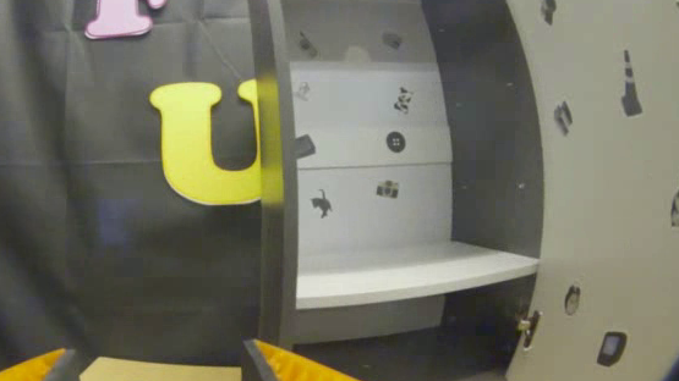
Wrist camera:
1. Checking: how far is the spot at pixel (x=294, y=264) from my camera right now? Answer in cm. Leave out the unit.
39.6
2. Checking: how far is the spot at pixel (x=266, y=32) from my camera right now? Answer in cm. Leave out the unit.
43.5
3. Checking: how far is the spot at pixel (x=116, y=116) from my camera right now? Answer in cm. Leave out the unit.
78.9
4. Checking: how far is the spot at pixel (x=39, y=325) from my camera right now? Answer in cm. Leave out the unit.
72.5
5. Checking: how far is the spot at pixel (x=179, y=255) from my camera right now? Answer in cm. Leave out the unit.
80.6
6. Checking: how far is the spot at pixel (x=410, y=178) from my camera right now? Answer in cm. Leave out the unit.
76.3
